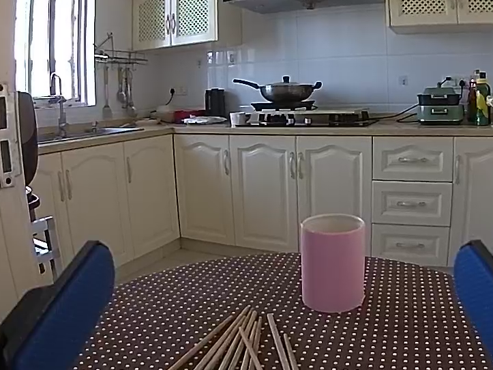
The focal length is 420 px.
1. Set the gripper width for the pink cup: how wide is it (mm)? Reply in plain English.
About 75 mm across.
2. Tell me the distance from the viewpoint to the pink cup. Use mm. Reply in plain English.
Its depth is about 466 mm.
